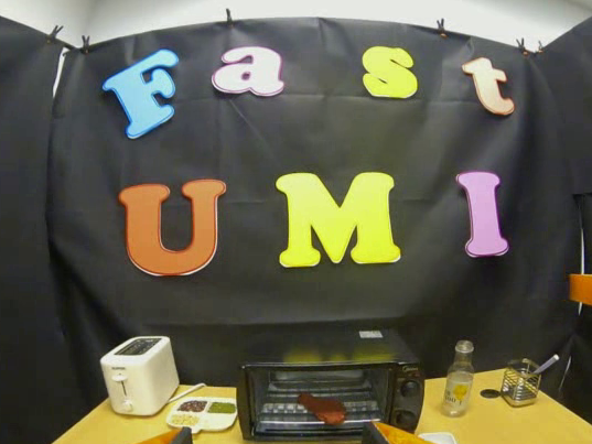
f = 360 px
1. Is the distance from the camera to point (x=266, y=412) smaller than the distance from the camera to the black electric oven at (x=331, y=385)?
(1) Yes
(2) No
(1) Yes
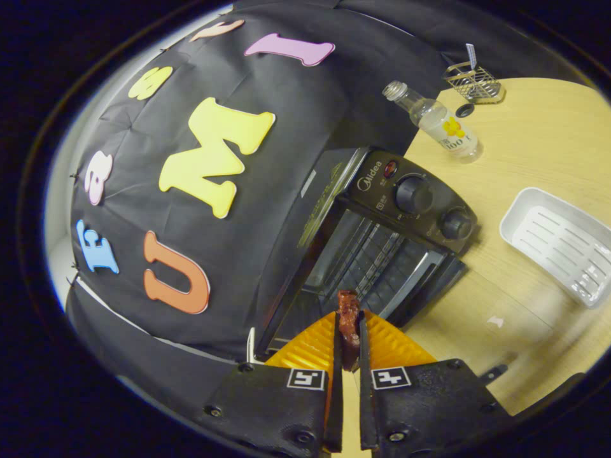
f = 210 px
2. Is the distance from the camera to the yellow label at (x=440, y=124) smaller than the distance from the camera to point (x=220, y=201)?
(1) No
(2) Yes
(2) Yes
